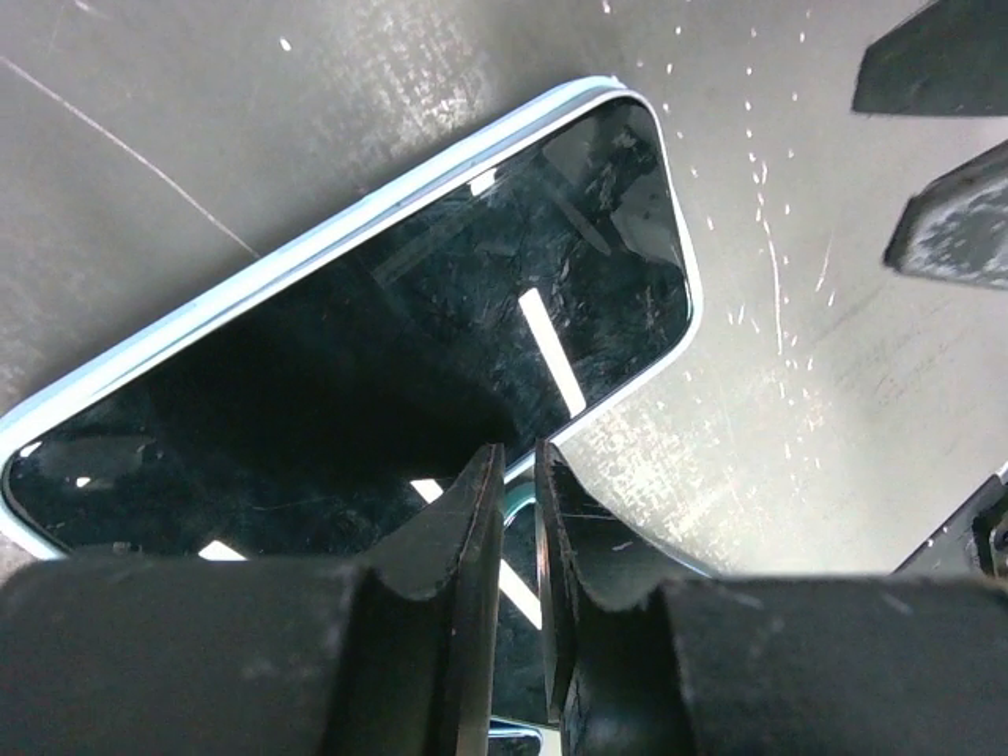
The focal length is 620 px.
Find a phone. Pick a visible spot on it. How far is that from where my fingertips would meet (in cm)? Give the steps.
Where the fingertips would meet: pixel (516, 458), depth ≈ 14.9 cm
Phone: pixel (492, 298), depth ≈ 13.7 cm
Ahead = object depth - fingertip depth = 13.7 - 14.9 = -1.2 cm
Right of the fingertips ≈ -0.5 cm
Down from the fingertips ≈ -3.7 cm
Total distance = sqrt(ahead^2 + right^2 + down^2) = sqrt((-1.2)^2 + (-0.5)^2 + (-3.7)^2) = 3.9 cm
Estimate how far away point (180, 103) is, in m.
0.111
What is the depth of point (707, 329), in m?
0.184
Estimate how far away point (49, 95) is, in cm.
10.3
